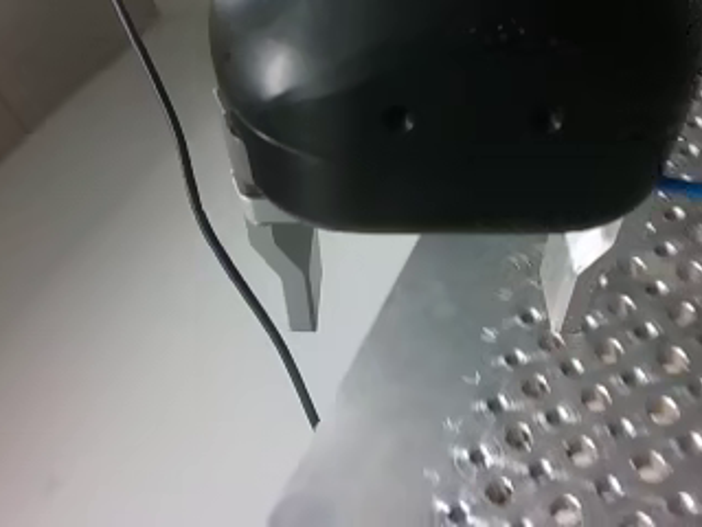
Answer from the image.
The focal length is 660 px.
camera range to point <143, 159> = 2.0 m
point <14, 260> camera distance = 1.8 m
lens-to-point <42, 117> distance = 2.6 m
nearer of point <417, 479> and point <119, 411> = point <417, 479>
